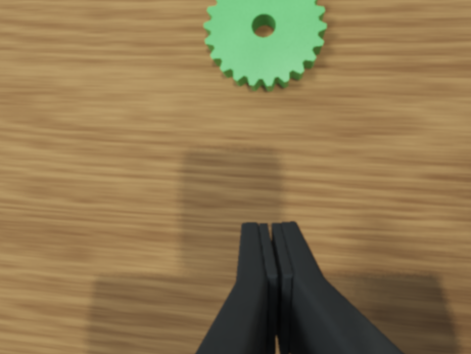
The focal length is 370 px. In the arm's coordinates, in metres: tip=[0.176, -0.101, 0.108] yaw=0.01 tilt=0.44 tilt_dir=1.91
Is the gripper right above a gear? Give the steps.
Gear: pixel (257, 11)
Where the gripper would land: (275, 211)
Offset right in the picture: about -0.004 m
Offset up in the picture: about 0.093 m
Picture right, in the arm's axes = (cos(yaw), sin(yaw)) = (cos(0.01), sin(0.01)) = (1.000, 0.010)
Picture up, in the arm's axes = (-sin(yaw), cos(yaw)) = (-0.010, 1.000)
Move = offset right * picture right + offset up * picture up = -0.004 * (1.000, 0.010) + 0.093 * (-0.010, 1.000) = (-0.005, 0.093) m
Goal = tip + move = (0.176, -0.101) + (-0.005, 0.093) = (0.171, -0.008) m
Length of the move = sqrt((-0.005)^2 + 0.093^2) = 0.093 m
Lined up (within 0.02 m)? 0.093 >= 0.02, so no
